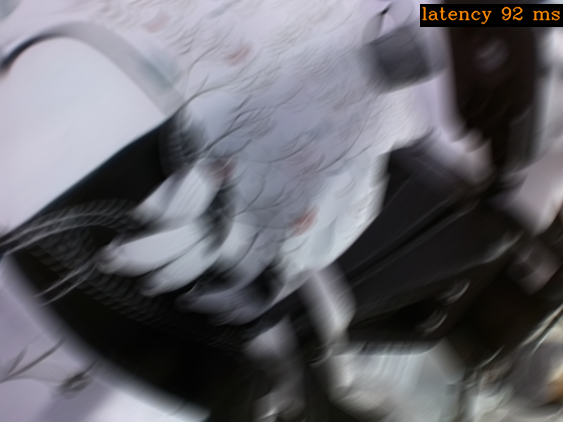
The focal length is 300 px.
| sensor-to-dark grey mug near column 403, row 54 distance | 13.7 inches |
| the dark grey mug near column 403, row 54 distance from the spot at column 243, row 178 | 12.7 inches |
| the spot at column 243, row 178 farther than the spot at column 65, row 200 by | 4.1 inches |
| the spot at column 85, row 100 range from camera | 2.8 inches |
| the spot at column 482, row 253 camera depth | 3.1 inches |
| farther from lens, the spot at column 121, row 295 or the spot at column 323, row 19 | the spot at column 323, row 19 |
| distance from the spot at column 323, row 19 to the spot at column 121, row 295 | 13.5 inches |
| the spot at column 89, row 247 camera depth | 2.9 inches |
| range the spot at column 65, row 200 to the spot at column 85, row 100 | 1.1 inches |
